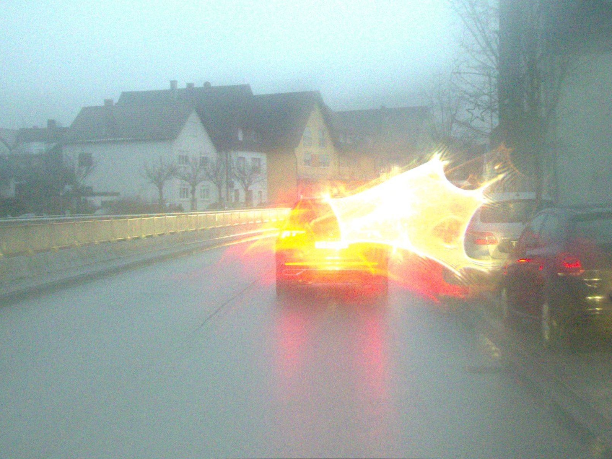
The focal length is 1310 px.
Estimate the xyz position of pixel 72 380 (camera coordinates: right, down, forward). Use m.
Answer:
(-1.96, 1.26, 11.00)

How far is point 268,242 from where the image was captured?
65.6 feet

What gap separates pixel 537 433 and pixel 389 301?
1102 cm

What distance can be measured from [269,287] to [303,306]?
23.5 inches

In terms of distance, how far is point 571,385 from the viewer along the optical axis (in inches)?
423

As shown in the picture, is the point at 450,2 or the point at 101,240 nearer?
the point at 450,2

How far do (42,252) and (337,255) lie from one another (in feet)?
22.8

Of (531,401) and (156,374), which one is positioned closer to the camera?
(531,401)

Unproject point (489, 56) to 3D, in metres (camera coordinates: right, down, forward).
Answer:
(2.45, -2.30, 17.46)

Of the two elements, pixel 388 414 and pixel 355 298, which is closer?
pixel 388 414

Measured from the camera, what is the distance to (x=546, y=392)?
10.8 m

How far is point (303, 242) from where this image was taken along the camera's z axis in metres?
20.0

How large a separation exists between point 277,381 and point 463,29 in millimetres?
7688

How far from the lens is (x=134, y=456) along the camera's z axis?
26.4 ft

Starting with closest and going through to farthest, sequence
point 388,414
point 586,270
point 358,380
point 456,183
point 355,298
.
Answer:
point 388,414, point 358,380, point 586,270, point 355,298, point 456,183

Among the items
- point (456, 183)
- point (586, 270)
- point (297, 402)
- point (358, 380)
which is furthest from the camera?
point (456, 183)

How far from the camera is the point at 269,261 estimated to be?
65.7 ft

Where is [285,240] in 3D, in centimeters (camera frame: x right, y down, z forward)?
(-32, 16, 2005)

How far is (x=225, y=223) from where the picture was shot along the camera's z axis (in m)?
50.0

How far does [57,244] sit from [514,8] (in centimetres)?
1115

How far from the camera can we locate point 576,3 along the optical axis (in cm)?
1856

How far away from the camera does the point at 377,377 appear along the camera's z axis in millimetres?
11676

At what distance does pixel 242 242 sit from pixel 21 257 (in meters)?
5.52
